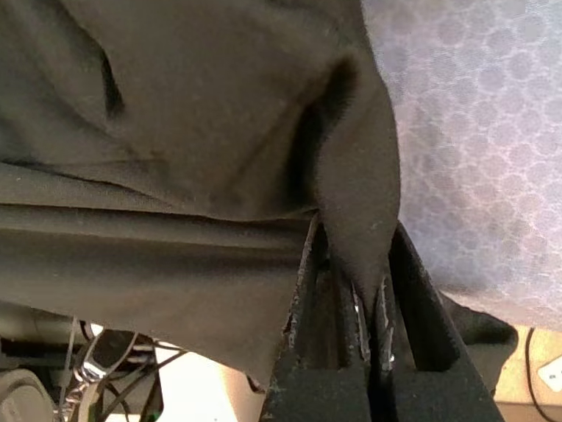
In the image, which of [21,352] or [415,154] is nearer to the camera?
[415,154]

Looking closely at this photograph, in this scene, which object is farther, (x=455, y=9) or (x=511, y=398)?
(x=511, y=398)

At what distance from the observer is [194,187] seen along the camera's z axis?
0.456ft

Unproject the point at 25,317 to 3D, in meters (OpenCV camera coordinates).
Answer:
(-0.323, 0.135, 0.621)

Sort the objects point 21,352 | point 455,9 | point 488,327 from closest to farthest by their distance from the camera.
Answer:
point 455,9
point 488,327
point 21,352

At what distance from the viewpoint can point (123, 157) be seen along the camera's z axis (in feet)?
0.46

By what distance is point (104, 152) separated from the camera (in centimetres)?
13.9

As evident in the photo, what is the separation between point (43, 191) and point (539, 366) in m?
0.90

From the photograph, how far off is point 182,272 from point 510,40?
0.374 feet

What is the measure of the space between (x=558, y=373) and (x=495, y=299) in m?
0.83

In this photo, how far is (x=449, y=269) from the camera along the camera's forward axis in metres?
0.14

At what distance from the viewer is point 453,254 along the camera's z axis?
0.468ft

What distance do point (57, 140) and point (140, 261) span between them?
0.143ft

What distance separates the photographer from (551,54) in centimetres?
11.4

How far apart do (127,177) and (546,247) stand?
4.93 inches

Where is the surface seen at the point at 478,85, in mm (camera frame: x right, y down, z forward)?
(51, -32, 119)

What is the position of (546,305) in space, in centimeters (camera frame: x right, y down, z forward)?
(8.7, 3.1, 14.9)

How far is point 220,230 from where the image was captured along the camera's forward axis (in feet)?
0.47

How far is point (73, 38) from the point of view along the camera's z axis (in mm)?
127

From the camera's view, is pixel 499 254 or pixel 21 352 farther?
pixel 21 352

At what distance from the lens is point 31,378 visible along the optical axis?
18.14 inches

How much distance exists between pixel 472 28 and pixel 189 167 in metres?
0.08

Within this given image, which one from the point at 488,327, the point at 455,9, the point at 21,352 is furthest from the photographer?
the point at 21,352
